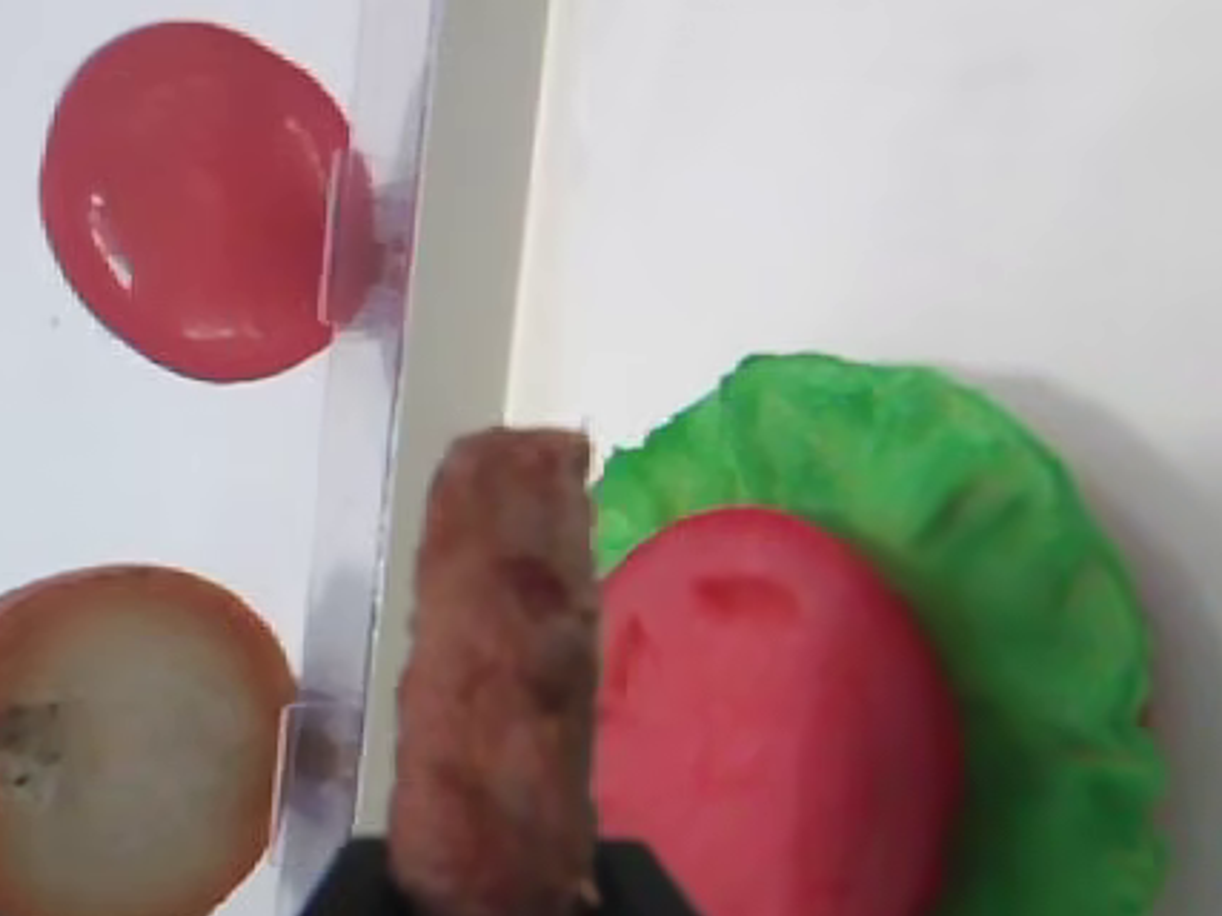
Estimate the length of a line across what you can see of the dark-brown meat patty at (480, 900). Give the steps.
Physical span ≈ 1.4 cm
Edges: (410, 900), (596, 900)
Span in pixels = 596 - 410 = 186 px
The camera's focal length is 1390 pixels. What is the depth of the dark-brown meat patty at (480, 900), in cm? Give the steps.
Distance = focal length × physical span / span in pixels = 1390 × 1.4 / 186 = 10.5 cm
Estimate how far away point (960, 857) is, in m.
0.201
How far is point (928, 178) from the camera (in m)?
0.231
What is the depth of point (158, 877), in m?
0.348
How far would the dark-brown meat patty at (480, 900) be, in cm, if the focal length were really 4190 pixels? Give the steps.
Distance = focal length × physical span / span in pixels = 4190 × 1.4 / 186 = 31.5 cm
